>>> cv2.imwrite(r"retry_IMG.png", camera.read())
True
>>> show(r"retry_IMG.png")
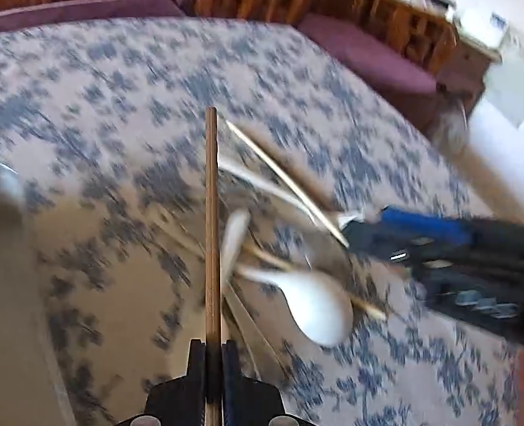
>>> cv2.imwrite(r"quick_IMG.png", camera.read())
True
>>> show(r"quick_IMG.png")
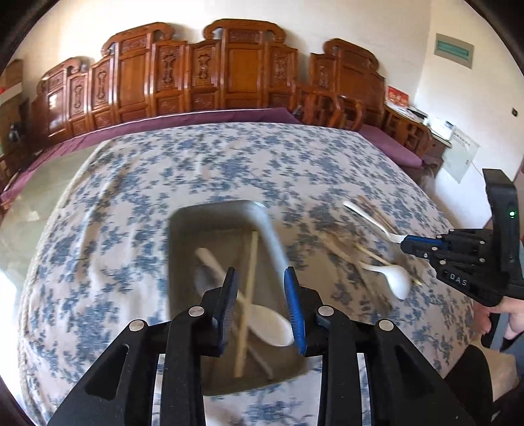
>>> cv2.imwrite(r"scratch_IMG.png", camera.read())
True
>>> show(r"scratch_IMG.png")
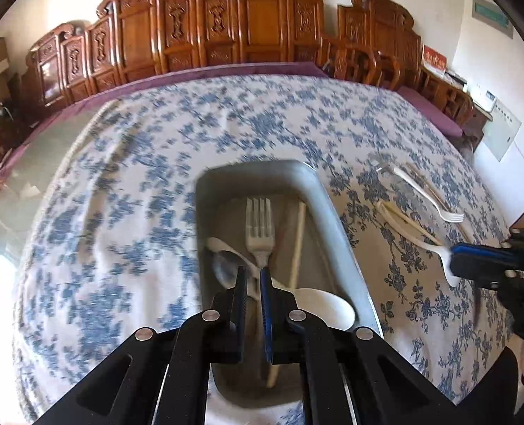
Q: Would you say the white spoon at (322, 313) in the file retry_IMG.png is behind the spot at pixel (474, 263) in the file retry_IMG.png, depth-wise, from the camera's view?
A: yes
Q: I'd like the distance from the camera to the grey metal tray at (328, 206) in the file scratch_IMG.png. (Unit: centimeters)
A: Looks like 19.4 cm.
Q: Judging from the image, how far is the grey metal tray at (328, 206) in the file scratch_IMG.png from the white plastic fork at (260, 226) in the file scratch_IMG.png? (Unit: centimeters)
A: Approximately 7.2 cm.
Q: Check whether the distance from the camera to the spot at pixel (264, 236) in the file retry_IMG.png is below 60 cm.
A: yes
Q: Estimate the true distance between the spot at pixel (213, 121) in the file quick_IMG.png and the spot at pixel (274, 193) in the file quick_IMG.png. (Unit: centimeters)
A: I get 77.0 cm.
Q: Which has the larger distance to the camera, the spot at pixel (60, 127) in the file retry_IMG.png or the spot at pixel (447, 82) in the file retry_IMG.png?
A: The spot at pixel (447, 82) in the file retry_IMG.png.
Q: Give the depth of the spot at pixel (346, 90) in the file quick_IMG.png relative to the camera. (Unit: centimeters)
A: That's 116.7 cm.
